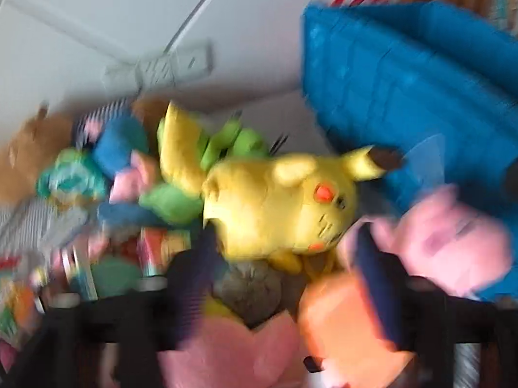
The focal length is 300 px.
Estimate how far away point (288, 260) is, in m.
0.400
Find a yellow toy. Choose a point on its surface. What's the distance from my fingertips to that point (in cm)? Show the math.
Where the fingertips would meet: pixel (282, 228), depth ≈ 13.1 cm
Yellow toy: pixel (277, 208), depth ≈ 35.7 cm
Ahead = object depth - fingertip depth = 35.7 - 13.1 = 22.6 cm
Right of the fingertips ≈ -0.6 cm
Down from the fingertips ≈ 3.5 cm
Distance = √(ahead² + right² + down²) = √(22.6² + (-0.6)² + 3.5²) = 22.9 cm
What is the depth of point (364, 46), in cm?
39.1
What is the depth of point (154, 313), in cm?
6.6
